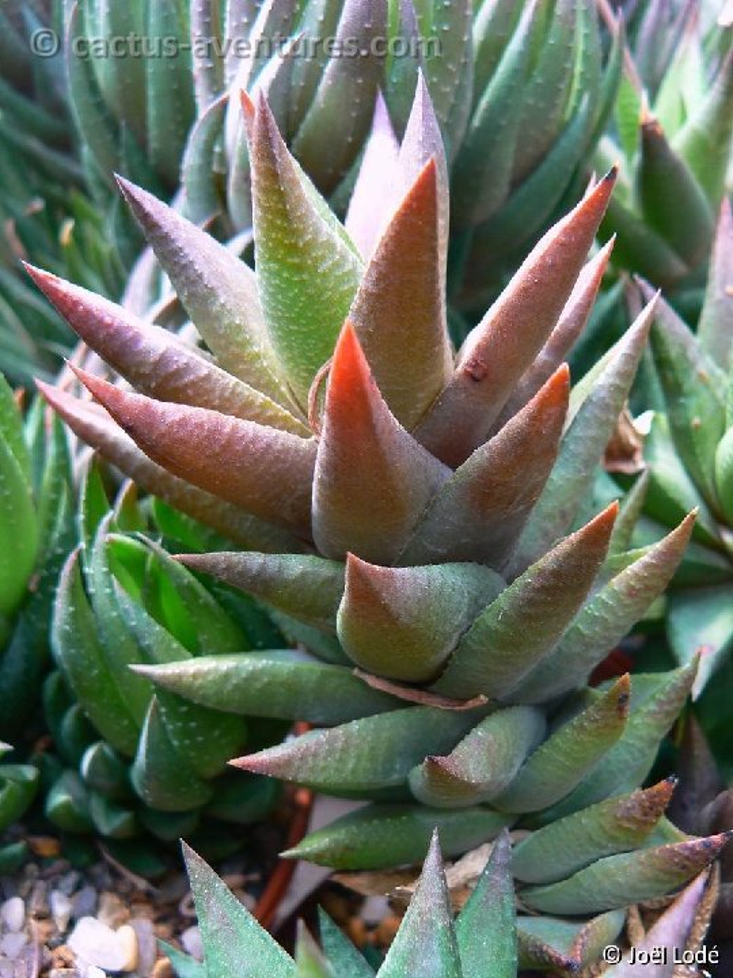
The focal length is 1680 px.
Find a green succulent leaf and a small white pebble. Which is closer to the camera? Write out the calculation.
Green succulent leaf: at (296, 258), depth ≈ 19.3 cm
Small white pebble: at (98, 944), depth ≈ 22.6 cm
Compare the depths: 19.3 < 22.6
Closer: green succulent leaf
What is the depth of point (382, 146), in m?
0.225
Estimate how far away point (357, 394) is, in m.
0.177
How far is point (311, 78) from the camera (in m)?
0.242
